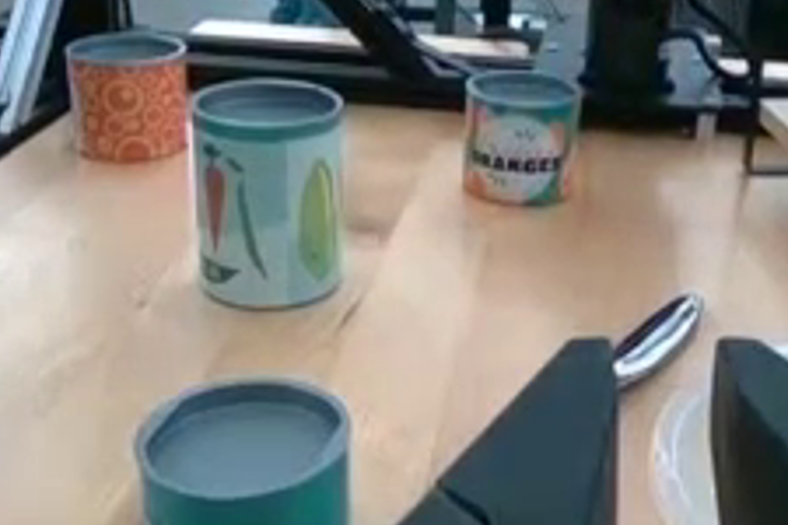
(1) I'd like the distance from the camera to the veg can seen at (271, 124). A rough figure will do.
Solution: I'd say 47 cm.
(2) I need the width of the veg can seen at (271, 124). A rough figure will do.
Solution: Approximately 6 cm.
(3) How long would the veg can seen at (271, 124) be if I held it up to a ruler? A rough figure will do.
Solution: Roughly 10 cm.
